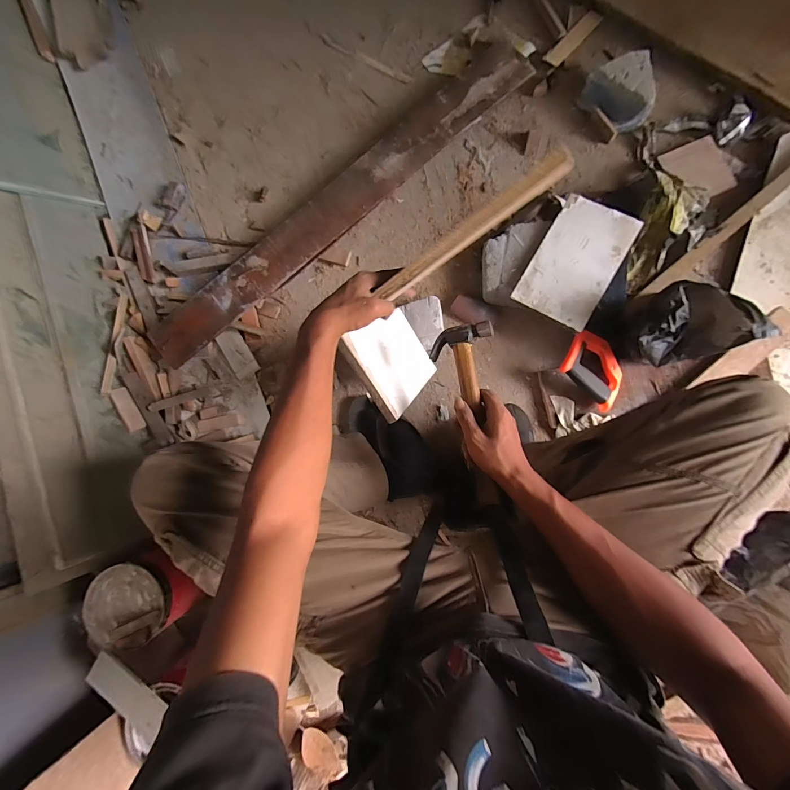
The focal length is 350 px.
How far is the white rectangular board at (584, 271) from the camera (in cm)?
68.6
